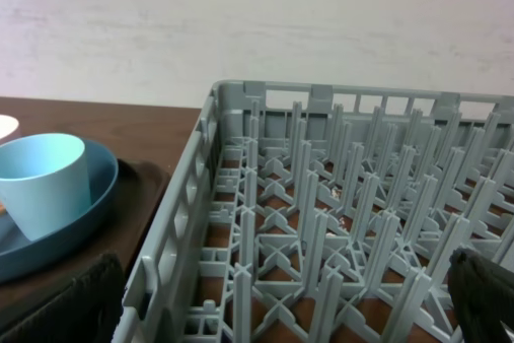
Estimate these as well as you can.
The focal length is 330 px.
For the fingers to line up with the grey rack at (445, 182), the hand should shift 149 mm right.
The gripper's remaining advance to be level with the light-blue cup is 157 mm.
The fingertips would draw level with the grey rack after a forward move of 190 mm.
To grasp the light-blue cup, the jaws have to slide left.
